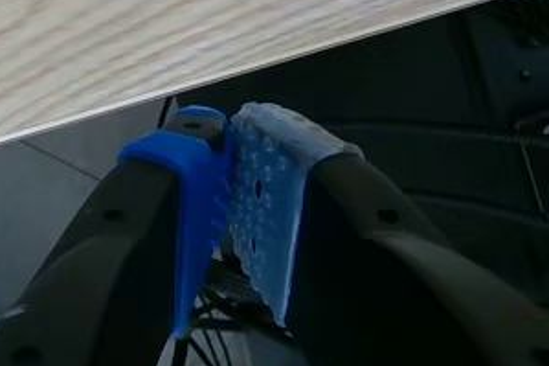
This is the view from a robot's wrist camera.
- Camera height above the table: 15.7 cm
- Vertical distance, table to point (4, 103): 0.0 cm
